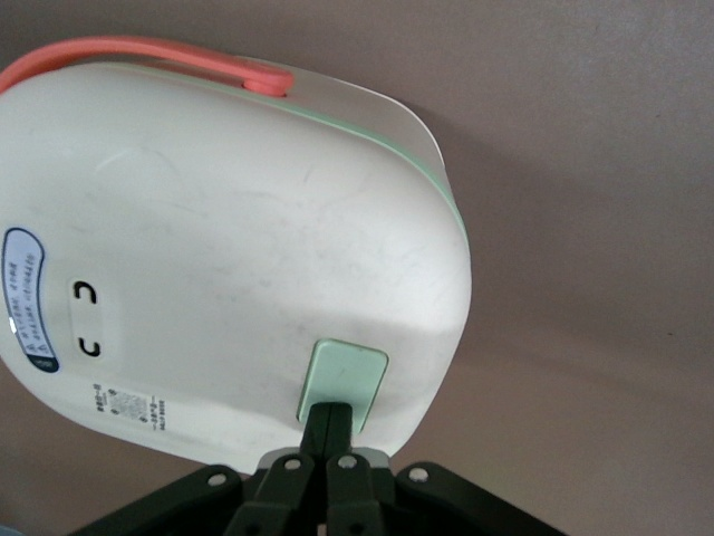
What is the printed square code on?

The white appliance's lid

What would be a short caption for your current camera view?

Black gripper over a white rounded appliance

Say the depth of point <73, 313>. Answer in centimetres. Return JSON.

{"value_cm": 14.9}

How far off is the rice cooker at <223, 245> from whoever took this picture, in centimetres? Return JSON.

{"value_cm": 13.0}

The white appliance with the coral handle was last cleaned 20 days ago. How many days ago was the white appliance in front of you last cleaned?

It was last cleaned 20 days ago.

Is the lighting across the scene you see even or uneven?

Uneven

Estimate how far from the lens the pale green button at <345, 376> is. Answer in centimetres. Return JSON.

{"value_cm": 14.8}

